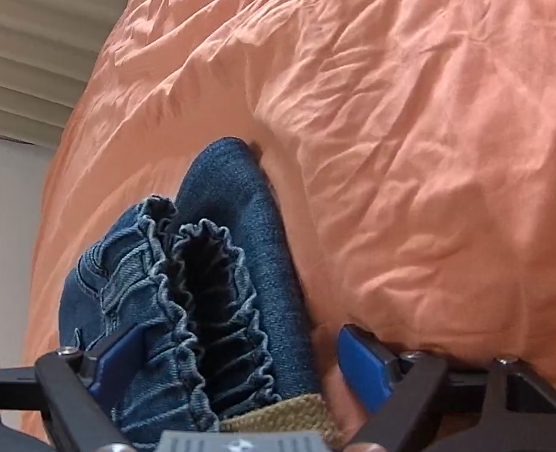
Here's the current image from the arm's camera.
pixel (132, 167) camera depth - 14.3 inches.
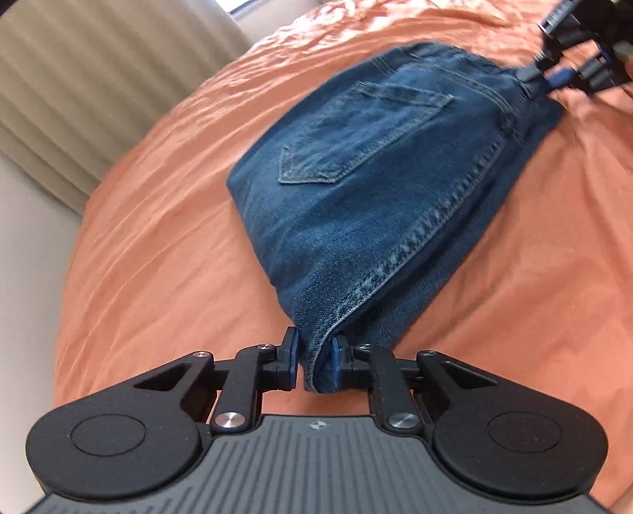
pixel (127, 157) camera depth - 34.3 inches.
